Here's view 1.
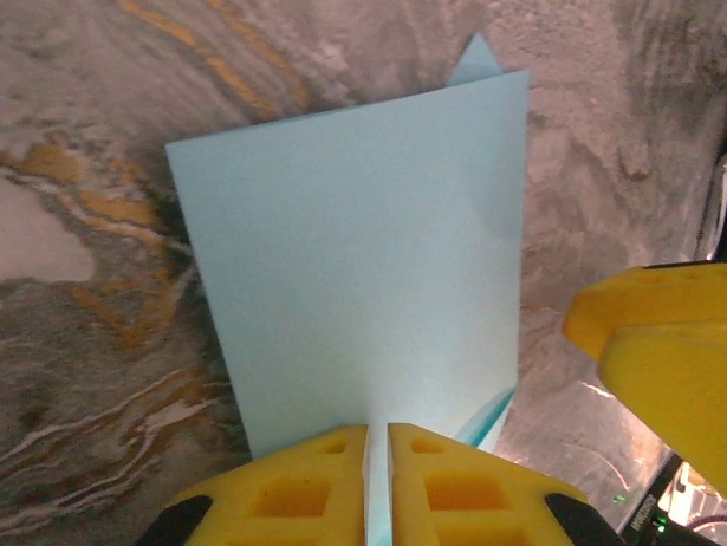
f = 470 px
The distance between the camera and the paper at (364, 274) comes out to 9 cm.
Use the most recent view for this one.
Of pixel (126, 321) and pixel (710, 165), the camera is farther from pixel (710, 165).
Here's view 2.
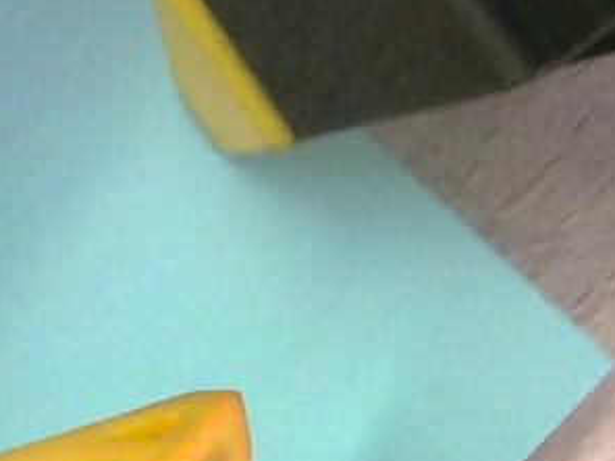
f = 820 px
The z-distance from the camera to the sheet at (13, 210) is 17 cm.
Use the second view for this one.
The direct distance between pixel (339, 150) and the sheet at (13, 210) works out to 6 cm.
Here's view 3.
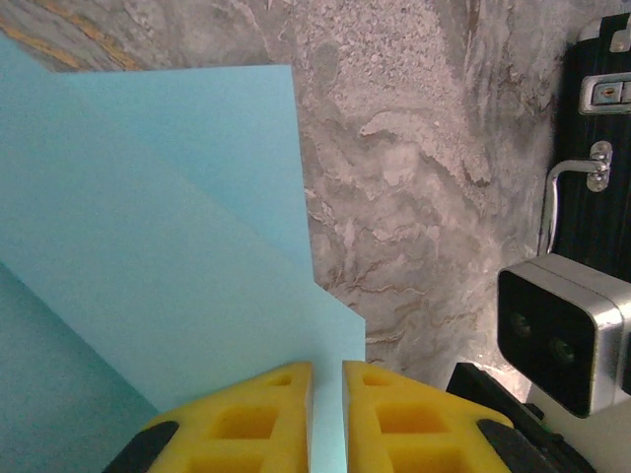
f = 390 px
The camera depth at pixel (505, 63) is 20 cm.
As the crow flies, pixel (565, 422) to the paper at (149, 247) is 17 cm.
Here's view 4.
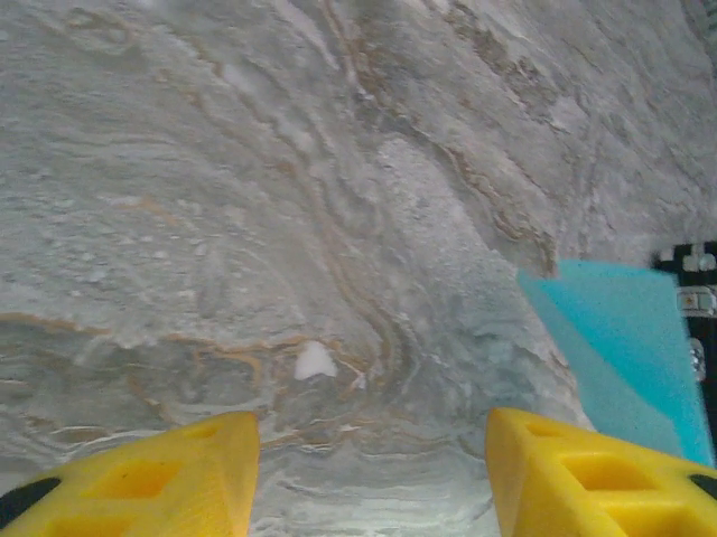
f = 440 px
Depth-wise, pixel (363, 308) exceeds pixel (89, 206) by 6 cm.
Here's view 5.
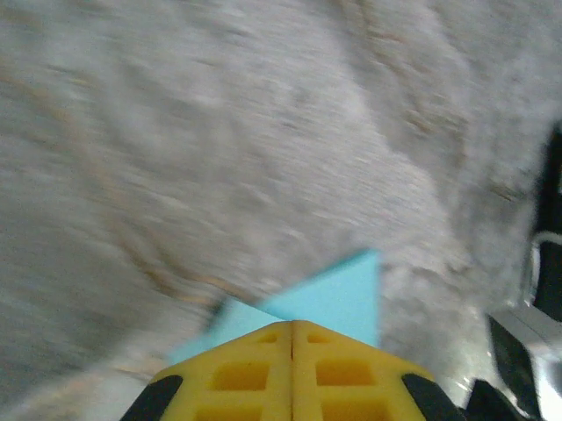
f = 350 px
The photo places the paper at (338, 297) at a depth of 15 cm.
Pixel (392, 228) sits 17 cm from the camera.
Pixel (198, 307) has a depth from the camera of 11 cm.
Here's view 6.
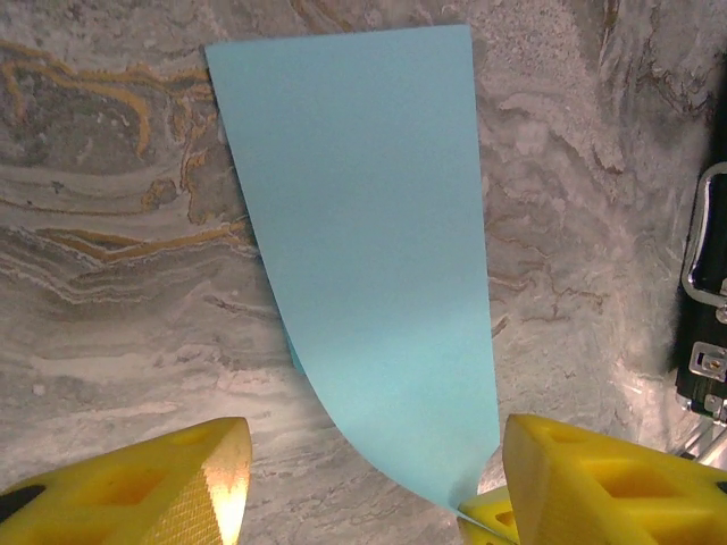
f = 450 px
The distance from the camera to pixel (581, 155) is 23 cm.
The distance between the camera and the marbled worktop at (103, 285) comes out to 11 cm.
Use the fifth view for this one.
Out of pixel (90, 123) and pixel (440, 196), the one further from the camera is pixel (440, 196).
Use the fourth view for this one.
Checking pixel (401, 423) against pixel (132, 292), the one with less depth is pixel (132, 292).
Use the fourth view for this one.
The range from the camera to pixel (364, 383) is 22 cm.
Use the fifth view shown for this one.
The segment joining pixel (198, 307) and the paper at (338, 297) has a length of 7 cm.
